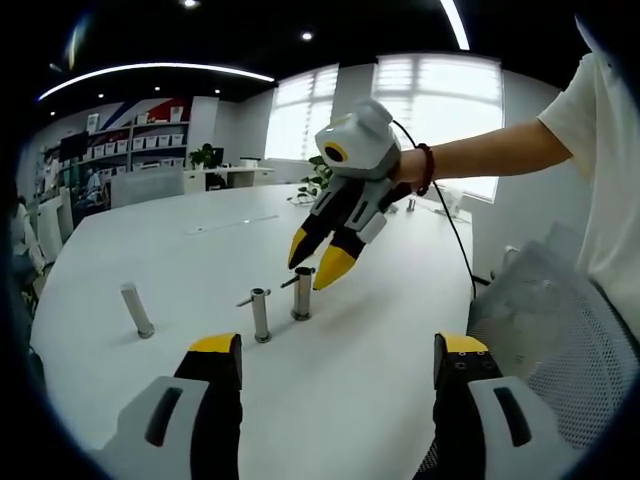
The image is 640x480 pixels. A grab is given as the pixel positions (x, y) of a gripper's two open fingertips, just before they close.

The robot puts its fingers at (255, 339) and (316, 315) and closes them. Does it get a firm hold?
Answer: No

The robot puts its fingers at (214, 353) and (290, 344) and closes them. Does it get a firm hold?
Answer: No

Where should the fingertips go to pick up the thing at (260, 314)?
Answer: [[220, 322], [286, 313]]

